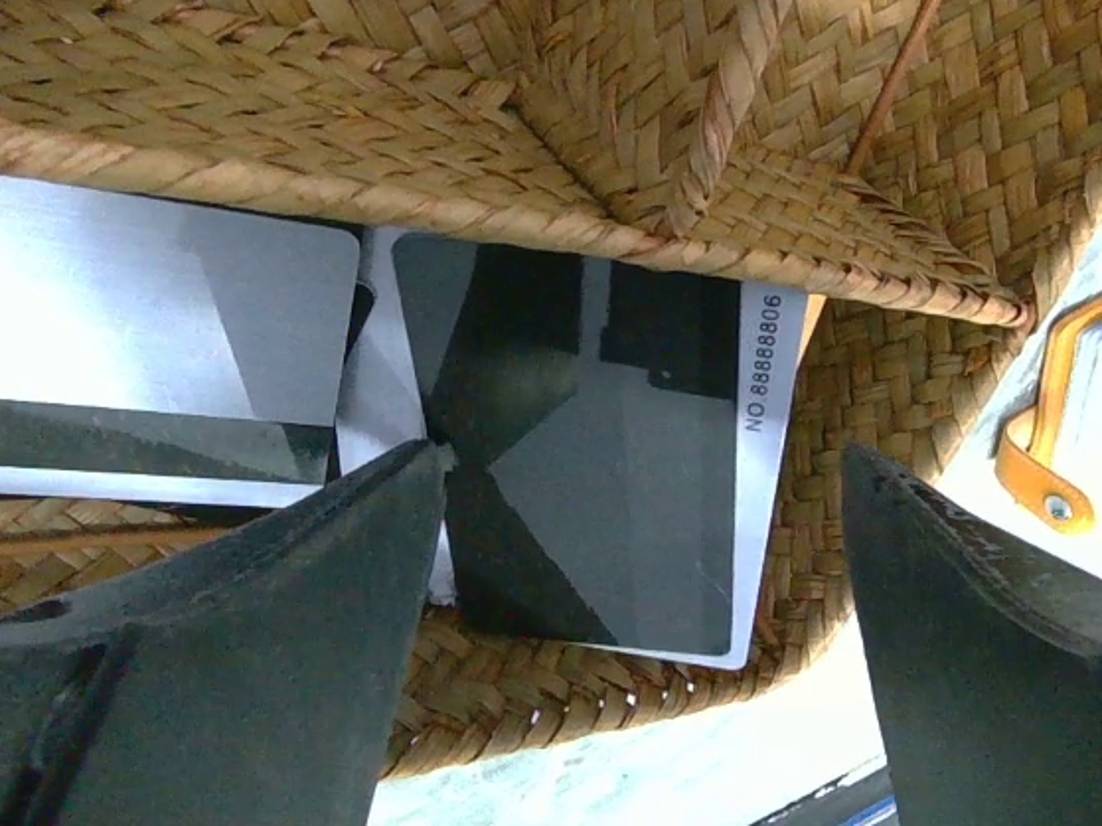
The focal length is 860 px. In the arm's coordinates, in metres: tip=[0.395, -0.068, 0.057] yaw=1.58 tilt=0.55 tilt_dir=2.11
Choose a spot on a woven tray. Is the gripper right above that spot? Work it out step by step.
Woven tray: pixel (630, 70)
Going straight down, the gripper lands at: (638, 457)
Error right in the image ~ 0.001 m
Error up in the image ~ 0.066 m
Image right, in the arm's axes = (cos(yaw), sin(yaw)) = (cos(1.58), sin(1.58)) = (-0.009, 1.000)
Image up, in the arm's axes = (-sin(yaw), cos(yaw)) = (-1.000, -0.009)
Move = error right * image right + error up * image up = 0.001 * (-0.009, 1.000) + 0.066 * (-1.000, -0.009) = (-0.066, 0.000) m
Target = tip + move = (0.395, -0.068) + (-0.066, 0.000) = (0.329, -0.068) m
Length of the move = sqrt((-0.066)**2 + 0.000**2) = 0.066 m
Lined up (within 0.02 m)? 0.066 >= 0.02, so no
